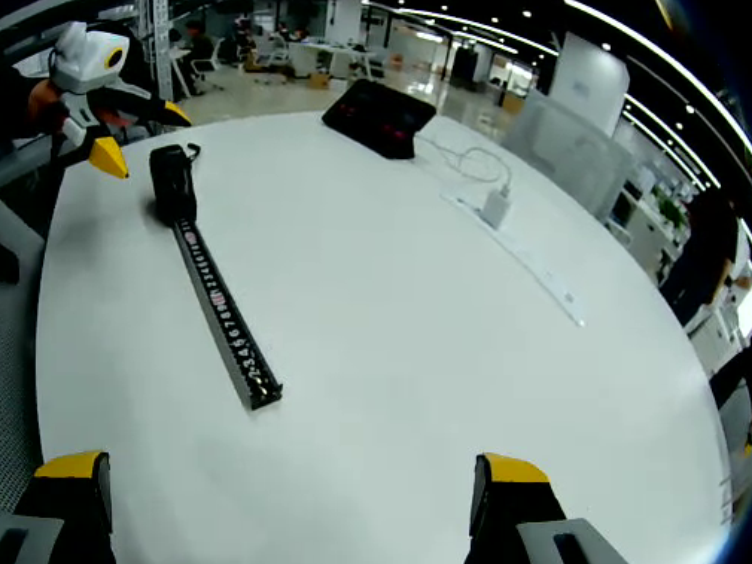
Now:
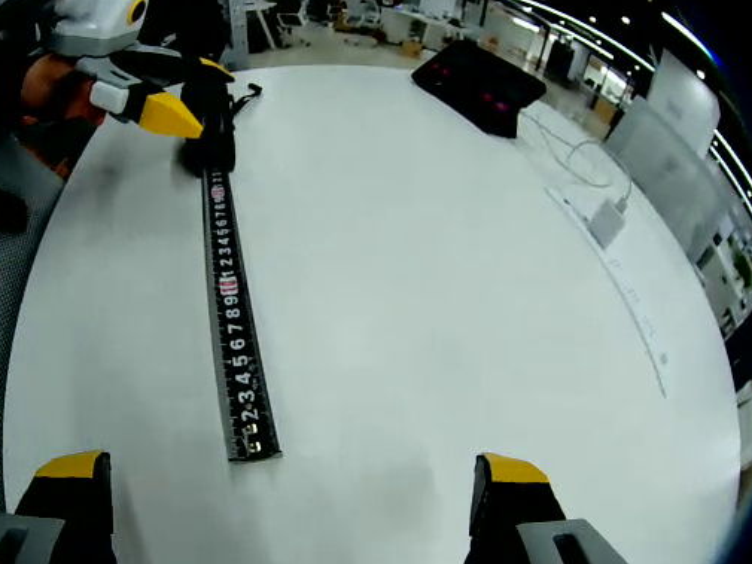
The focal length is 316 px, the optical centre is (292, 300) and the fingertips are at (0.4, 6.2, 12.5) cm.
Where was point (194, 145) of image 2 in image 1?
[159, 200]
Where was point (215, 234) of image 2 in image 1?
[200, 264]
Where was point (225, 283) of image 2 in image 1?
[215, 297]
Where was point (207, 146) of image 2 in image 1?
[175, 200]
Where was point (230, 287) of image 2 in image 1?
[218, 299]
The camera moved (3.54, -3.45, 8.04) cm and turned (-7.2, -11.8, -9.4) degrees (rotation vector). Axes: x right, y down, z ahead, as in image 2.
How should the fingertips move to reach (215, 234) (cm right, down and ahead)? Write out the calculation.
Same point in image 1: (200, 264)
Lens distortion: small
With the camera's turn undone = (200, 264) rotated by (7.2, 11.8, 9.4) degrees = (276, 216)
Parallax in x = 276 - 215 = 61 px
Pixels from centre = 276 - 292 = -16 px
Depth = (focal length * move right - pixels from centre * move ahead) / parallax = (316 * 3.54 - (-16) * 8.04) / 61 = (1118.64 - (-128.64)) / 61 = 1247.28 / 61 = 20.4 cm
Right of the camera ~ -5.2 cm
Down from the camera ~ -4.4 cm
Offset = (right, down, depth) - fingertips = (-5.2, -4.4, 20.4) - (0.4, 6.2, 12.5) = (-5.6, -10.6, 7.9) cm
Between the fingers? no
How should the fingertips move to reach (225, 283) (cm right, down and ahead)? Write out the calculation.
Same point in image 1: (215, 297)
Lens distortion: small
With the camera's turn undone = (215, 297) rotated by (7.2, 11.8, 9.4) degrees = (286, 251)
Parallax in x = 286 - 225 = 61 px
Pixels from centre = 286 - 292 = -6 px
Depth = (focal length * move right - pixels from centre * move ahead) / parallax = (316 * 3.54 - (-6) * 8.04) / 61 = (1118.64 - (-48.24)) / 61 = 1166.88 / 61 = 19.1 cm
Right of the camera = (x - centre x) * depth / focal length = (225 - 292) * 19.1 / 316 = -4.0 cm
Down from the camera = (y - centre y) * depth / focal length = (283 - 300) * 19.1 / 316 = -1.0 cm
Offset = (right, down, depth) - fingertips = (-4.0, -1.0, 19.1) - (0.4, 6.2, 12.5) = (-4.4, -7.2, 6.6) cm
Between the fingers? no
